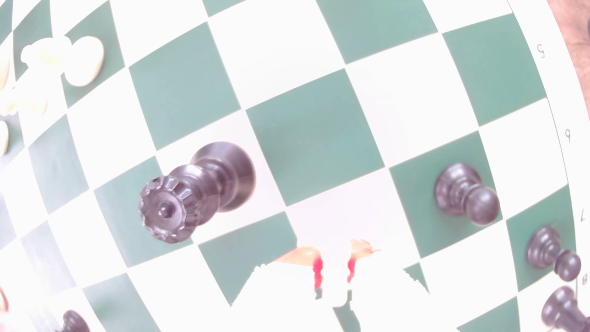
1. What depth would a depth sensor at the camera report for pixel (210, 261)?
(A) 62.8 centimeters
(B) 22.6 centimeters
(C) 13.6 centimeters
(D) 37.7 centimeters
C
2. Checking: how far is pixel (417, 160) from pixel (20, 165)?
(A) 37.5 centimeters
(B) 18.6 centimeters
B
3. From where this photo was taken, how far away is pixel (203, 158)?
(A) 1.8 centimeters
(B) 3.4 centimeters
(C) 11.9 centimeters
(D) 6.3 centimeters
C
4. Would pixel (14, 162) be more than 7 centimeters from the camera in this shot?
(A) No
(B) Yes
B
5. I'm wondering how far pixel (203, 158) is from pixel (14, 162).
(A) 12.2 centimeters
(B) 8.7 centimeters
A
